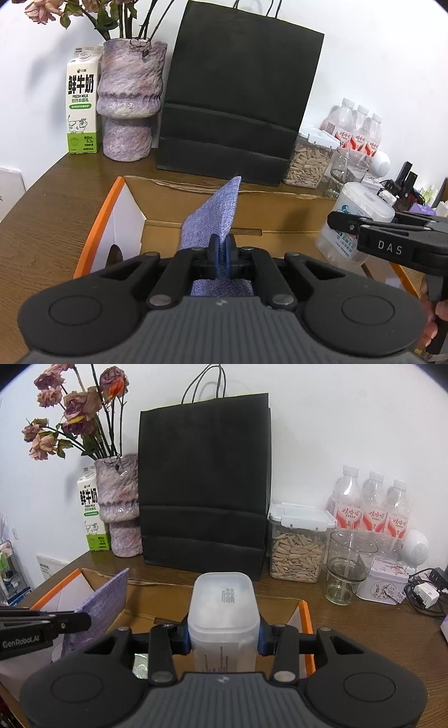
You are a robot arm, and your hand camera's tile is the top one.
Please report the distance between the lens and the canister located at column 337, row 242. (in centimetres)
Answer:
19.9
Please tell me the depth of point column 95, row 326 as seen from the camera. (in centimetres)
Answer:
4.0
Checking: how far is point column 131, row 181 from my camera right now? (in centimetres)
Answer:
22.6
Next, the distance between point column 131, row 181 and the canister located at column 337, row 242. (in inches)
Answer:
9.5
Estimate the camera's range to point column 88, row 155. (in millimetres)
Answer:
387
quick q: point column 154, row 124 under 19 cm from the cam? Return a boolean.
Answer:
false
